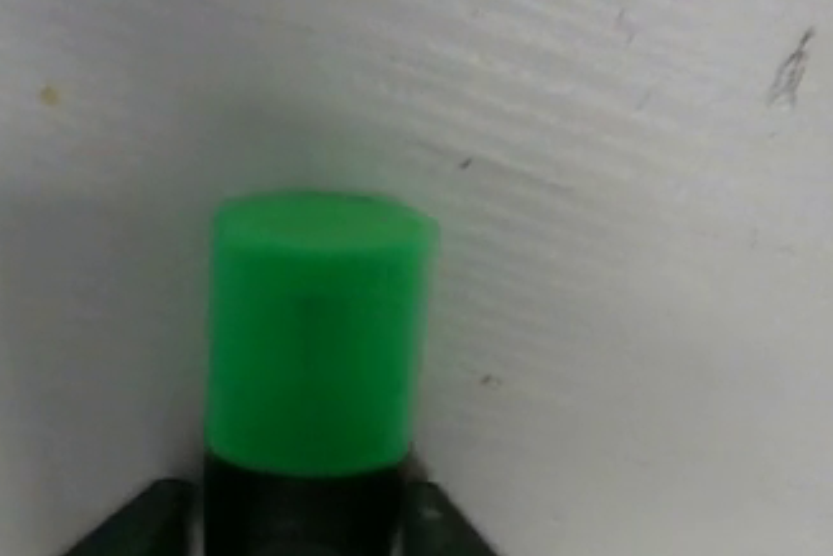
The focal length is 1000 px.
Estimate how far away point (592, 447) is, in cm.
14.6
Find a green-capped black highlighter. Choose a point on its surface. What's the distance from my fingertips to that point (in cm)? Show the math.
Where the fingertips would meet: at (291, 502), depth ≈ 14.9 cm
Green-capped black highlighter: at (314, 271), depth ≈ 11.5 cm
Ahead = object depth − fingertip depth = 11.5 − 14.9 = -3.4 cm
Right of the fingertips ≈ 0.4 cm
Down from the fingertips ≈ -3.0 cm
Total distance = √(ahead² + right² + down²) = √((-3.4)² + 0.4² + (-3.0)²) = 4.6 cm
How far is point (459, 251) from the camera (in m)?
0.130
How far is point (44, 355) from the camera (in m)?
0.139
